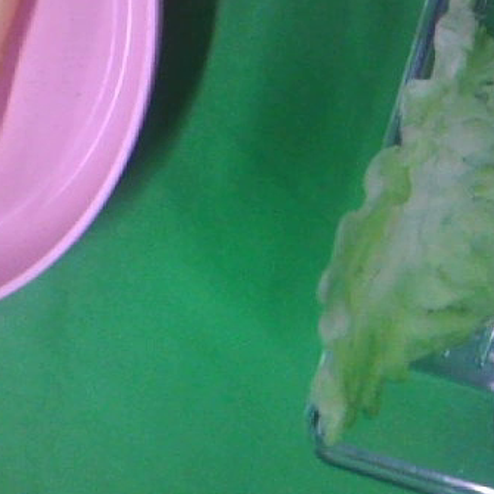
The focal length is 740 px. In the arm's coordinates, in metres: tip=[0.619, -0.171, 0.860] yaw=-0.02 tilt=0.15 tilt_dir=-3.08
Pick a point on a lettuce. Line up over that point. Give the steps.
Lettuce: at (437, 254)
Spot straight below the gripper: (265, 159)
Error right in the image ≈ 0.054 m
Error up in the image ≈ -0.025 m
Image right, in the arm's axes = (cos(yaw), sin(yaw)) = (cos(-0.02), sin(-0.02)) = (1.000, -0.020)
Image up, in the arm's axes = (-sin(yaw), cos(yaw)) = (0.020, 1.000)
Move = error right · image right + error up · image up = 0.054 · (1.000, -0.020) + (-0.025) · (0.020, 1.000) = (0.053, -0.026) m
Goal = tip + move = (0.619, -0.171) + (0.053, -0.026) = (0.672, -0.197) m
Distance to move = √(0.053² + (-0.026)²) = 0.059 m
Lined up before the move (within 0.02 m)? 0.059 ≥ 0.02, so no
